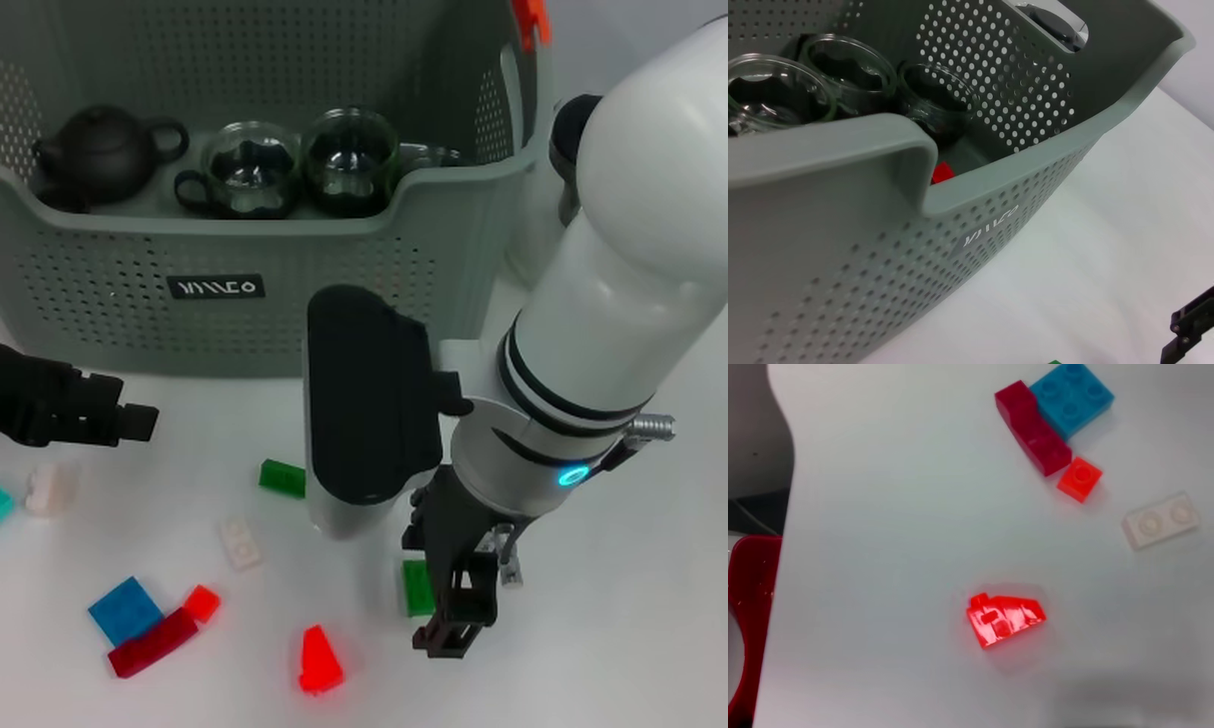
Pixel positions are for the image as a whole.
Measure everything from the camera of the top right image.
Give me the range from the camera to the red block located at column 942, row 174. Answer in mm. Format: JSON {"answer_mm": 378}
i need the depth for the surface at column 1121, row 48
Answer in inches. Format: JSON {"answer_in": 13.3}
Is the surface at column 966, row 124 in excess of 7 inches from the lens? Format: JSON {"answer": true}
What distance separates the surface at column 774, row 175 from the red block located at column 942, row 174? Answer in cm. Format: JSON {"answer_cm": 30.6}
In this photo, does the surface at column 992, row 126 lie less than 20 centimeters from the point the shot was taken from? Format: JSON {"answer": false}
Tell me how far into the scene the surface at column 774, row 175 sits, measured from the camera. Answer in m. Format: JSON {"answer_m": 0.072}
